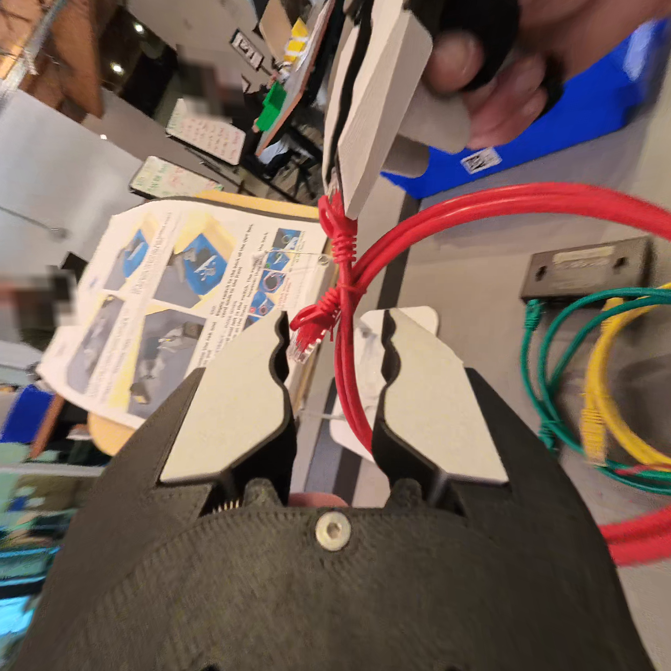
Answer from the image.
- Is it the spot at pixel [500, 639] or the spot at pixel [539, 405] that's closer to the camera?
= spot at pixel [500, 639]
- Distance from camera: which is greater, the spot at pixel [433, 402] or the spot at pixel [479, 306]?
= spot at pixel [479, 306]
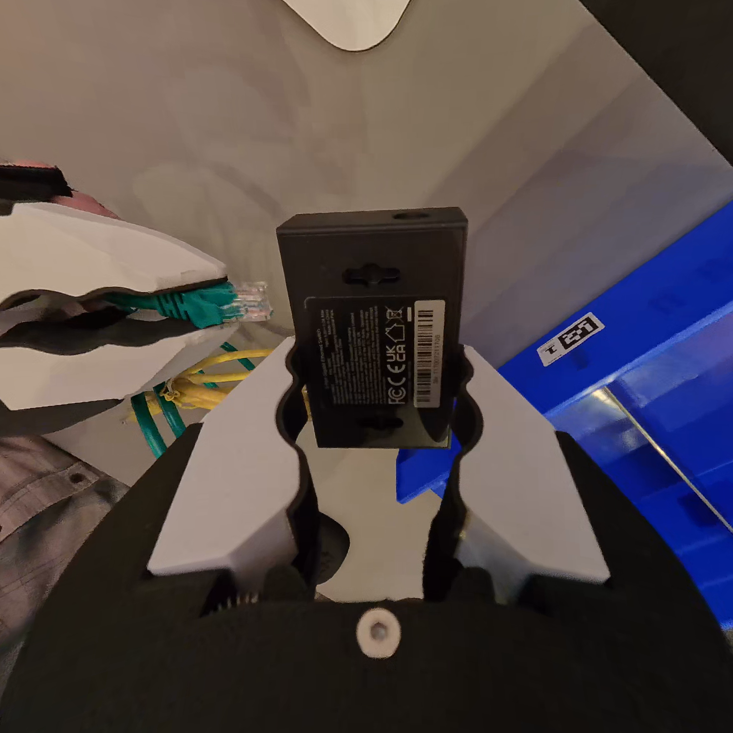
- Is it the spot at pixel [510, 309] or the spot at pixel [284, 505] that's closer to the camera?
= spot at pixel [284, 505]
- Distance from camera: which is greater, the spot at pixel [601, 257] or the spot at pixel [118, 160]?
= spot at pixel [118, 160]
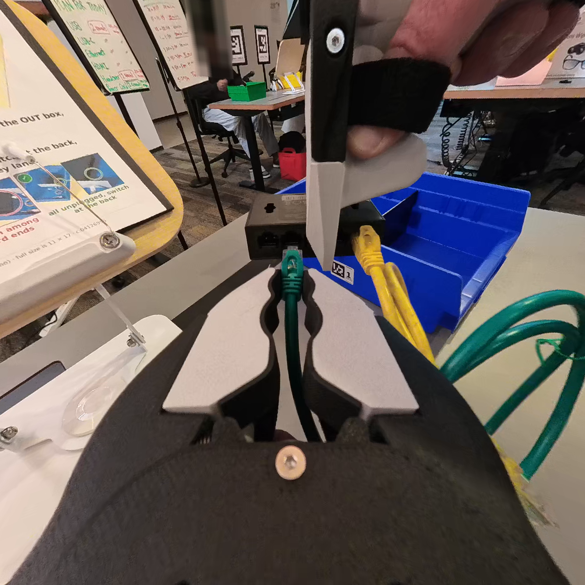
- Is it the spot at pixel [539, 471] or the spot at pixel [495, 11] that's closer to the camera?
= spot at pixel [495, 11]
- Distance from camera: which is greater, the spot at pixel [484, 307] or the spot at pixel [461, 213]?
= spot at pixel [461, 213]
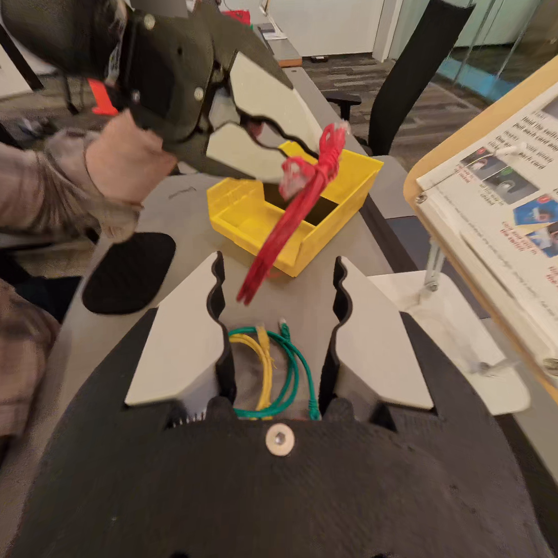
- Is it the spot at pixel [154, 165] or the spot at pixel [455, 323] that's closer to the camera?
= spot at pixel [154, 165]
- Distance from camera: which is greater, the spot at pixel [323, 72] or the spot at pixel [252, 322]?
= spot at pixel [323, 72]
